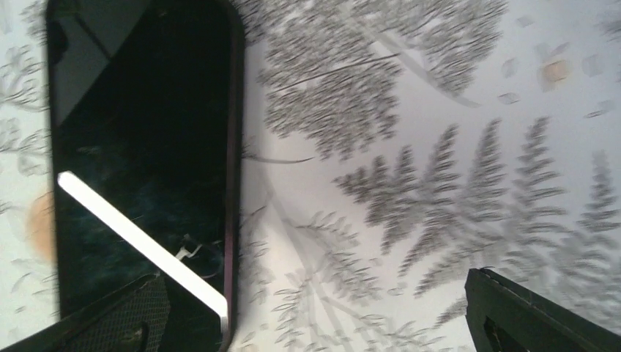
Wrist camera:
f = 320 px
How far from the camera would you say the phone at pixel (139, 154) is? 5.1 inches.
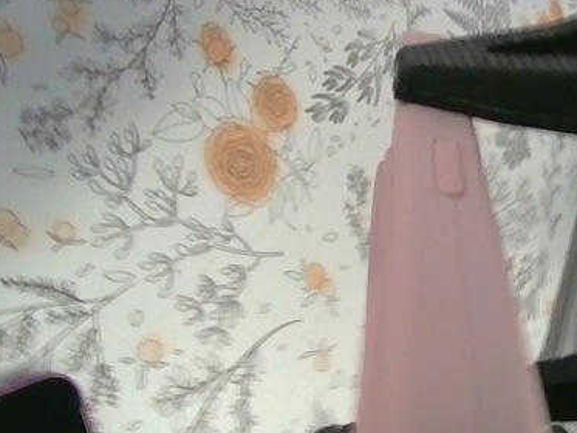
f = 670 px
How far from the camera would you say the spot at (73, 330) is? 10.1 inches.
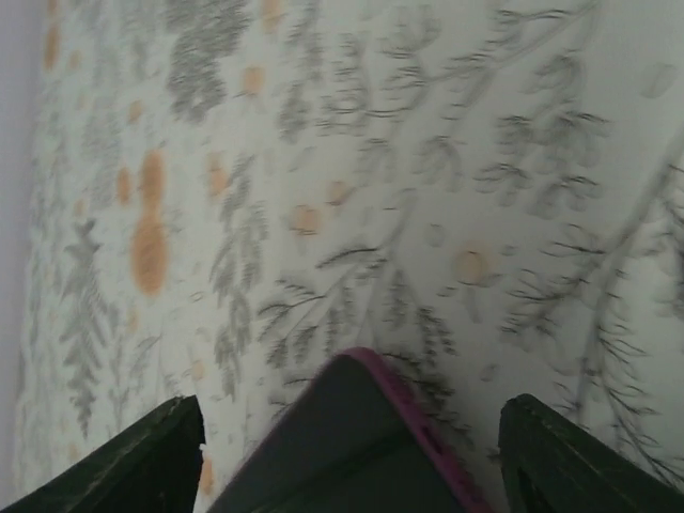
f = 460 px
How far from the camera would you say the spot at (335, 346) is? 6.2 inches.
